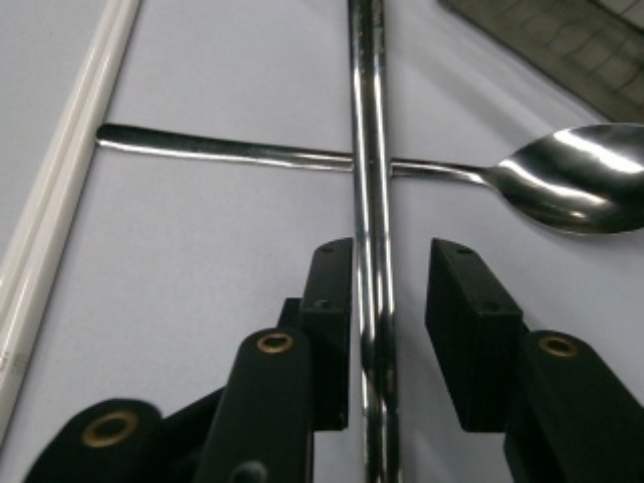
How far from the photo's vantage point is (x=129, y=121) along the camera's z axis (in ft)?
0.52

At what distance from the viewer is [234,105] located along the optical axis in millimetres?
156

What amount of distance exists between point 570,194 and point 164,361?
0.409ft

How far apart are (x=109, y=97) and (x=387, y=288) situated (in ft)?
0.41

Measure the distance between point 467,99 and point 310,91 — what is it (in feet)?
0.18

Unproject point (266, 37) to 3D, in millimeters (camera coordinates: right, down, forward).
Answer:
(-21, -78, 168)

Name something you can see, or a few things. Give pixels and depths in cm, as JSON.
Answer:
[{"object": "steel spoon", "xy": [584, 176], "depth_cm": 12.3}, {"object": "metal chopsticks", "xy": [371, 151], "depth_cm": 14.1}]

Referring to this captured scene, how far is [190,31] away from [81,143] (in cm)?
6.0

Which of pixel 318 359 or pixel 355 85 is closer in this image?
pixel 318 359

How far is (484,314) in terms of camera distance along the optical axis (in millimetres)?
68

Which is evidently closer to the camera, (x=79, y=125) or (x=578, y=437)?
(x=578, y=437)

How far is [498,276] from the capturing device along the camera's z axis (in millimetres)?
123

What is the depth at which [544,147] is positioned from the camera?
13.1 cm

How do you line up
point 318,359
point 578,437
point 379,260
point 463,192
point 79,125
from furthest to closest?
point 79,125
point 463,192
point 379,260
point 318,359
point 578,437

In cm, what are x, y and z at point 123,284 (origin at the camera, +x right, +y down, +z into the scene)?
(-5.9, 1.3, 13.3)

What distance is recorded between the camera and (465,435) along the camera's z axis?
0.11 meters

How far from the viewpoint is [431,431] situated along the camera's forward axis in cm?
10.4

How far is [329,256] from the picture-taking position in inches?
3.65
